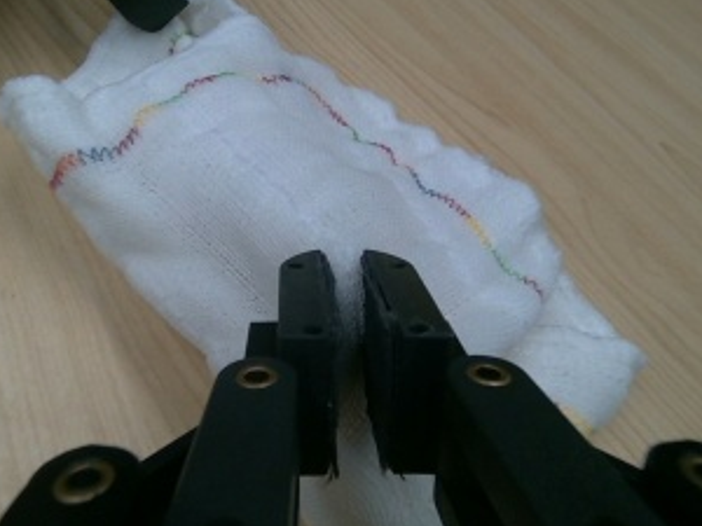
Question: how far is it the spot at (183, 342) to the spot at (490, 43)
[cm]
Answer: 21.0

Question: Give me the depth of the spot at (490, 43). [cm]
Answer: 25.8

Question: quick q: the spot at (183, 342) under 6.8 cm from the cam? Answer yes or no.
Answer: No.

Question: Estimate the true distance between the spot at (614, 309) and the spot at (679, 391). [cm]
Answer: 3.2

Question: how much deeper in the frame is the spot at (679, 391) than the spot at (47, 384)
[cm]
Answer: 4.4

